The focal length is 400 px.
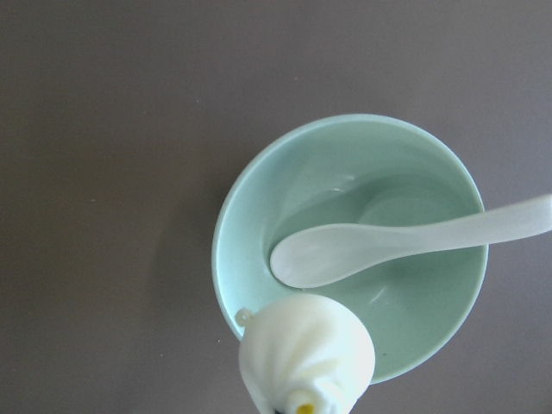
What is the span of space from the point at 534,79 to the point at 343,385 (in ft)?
0.742

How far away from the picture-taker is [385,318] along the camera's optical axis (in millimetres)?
230

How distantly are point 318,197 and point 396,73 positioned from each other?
86 mm

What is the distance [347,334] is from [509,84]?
0.649 ft

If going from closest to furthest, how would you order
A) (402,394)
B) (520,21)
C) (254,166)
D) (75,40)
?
(254,166)
(75,40)
(520,21)
(402,394)

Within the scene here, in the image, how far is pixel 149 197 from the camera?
22.8 centimetres

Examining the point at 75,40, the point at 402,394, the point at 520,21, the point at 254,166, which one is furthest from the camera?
the point at 402,394

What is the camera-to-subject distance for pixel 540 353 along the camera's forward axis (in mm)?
278

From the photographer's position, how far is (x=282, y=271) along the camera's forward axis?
233 mm

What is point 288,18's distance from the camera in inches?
8.80

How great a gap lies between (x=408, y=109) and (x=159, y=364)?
215 millimetres

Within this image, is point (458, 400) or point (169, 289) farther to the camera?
point (458, 400)

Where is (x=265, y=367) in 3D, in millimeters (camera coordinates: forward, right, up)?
(136, -4, -54)

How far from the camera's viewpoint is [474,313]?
0.875ft

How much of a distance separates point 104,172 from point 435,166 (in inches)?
6.92

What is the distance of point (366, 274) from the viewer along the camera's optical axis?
243 mm

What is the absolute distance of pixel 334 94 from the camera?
0.233 meters

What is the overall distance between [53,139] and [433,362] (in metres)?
0.271

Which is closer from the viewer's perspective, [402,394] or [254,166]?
[254,166]

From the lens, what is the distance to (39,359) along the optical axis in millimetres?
234

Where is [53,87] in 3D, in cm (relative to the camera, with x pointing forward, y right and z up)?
(21.3, -11.9, 6.5)

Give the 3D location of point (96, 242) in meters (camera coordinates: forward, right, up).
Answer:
(0.228, -0.103, -0.019)

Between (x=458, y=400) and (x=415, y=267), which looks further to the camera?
(x=458, y=400)
